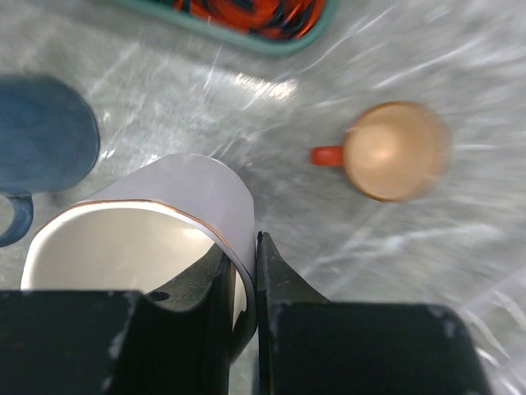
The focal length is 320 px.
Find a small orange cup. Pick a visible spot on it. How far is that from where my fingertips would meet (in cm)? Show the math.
Where the fingertips would meet: at (249, 238), depth ≈ 14.9 cm
Small orange cup: at (397, 151), depth ≈ 20.7 cm
Forward = object depth − fingertip depth = 20.7 − 14.9 = 5.8 cm
Right of the fingertips ≈ 9.3 cm
Down from the fingertips ≈ -4.9 cm
Distance = √(forward² + right² + down²) = √(5.8² + 9.3² + (-4.9)²) = 12.0 cm
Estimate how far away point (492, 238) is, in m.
0.275
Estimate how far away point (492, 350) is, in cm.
30.2
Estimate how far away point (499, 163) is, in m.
0.259
